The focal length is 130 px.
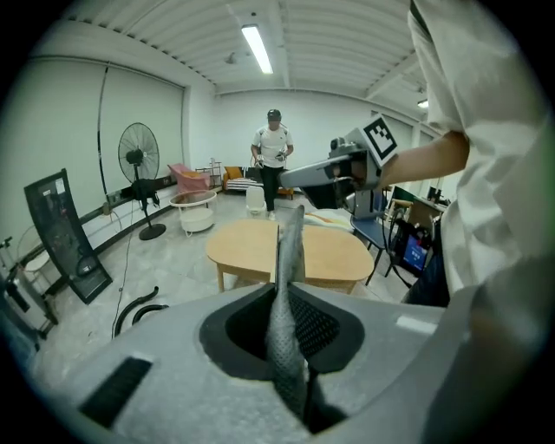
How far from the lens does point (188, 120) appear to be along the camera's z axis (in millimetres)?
2098

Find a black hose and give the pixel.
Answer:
[145, 310]

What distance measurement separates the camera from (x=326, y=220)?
1431 mm

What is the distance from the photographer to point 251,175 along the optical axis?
3.448 meters

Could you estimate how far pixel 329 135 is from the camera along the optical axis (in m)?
2.880

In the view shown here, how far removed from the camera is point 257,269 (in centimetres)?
57.9

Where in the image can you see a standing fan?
(139, 159)

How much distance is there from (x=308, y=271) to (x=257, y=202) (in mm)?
987

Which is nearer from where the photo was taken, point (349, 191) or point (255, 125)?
point (349, 191)

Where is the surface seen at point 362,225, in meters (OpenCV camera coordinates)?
(0.838, 0.071, 1.139)

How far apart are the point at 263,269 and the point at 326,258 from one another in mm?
351

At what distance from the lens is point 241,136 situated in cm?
308.6

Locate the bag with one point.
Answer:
(288, 251)

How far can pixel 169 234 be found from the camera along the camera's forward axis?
4.839 ft

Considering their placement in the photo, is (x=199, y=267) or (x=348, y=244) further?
(x=199, y=267)

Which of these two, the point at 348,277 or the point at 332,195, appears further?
the point at 348,277

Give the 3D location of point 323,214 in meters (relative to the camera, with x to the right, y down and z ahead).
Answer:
(0.590, -0.040, 1.621)

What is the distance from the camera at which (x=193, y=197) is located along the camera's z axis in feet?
5.618

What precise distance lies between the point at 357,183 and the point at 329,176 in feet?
0.173

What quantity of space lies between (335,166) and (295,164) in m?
3.434
